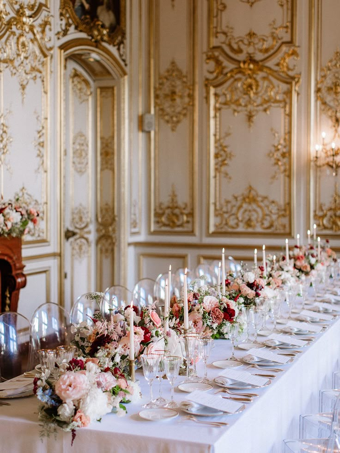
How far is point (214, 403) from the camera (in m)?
2.104
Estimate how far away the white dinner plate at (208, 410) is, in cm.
203.3
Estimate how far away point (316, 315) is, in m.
3.939
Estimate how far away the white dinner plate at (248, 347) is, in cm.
302.0
